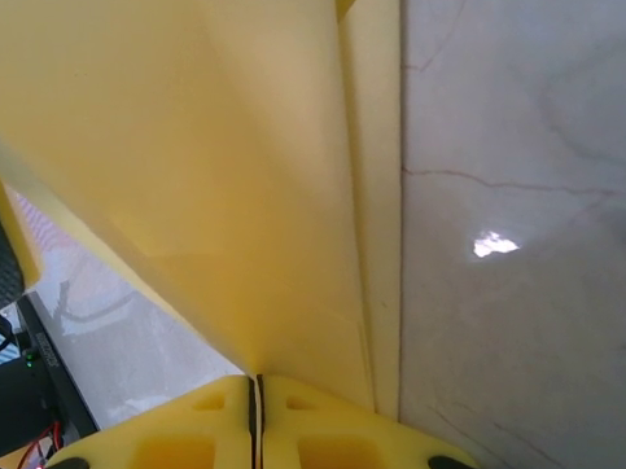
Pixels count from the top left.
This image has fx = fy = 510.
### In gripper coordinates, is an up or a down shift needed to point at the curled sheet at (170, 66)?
up

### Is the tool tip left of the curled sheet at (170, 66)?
no

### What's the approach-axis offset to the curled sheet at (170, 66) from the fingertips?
0.2in

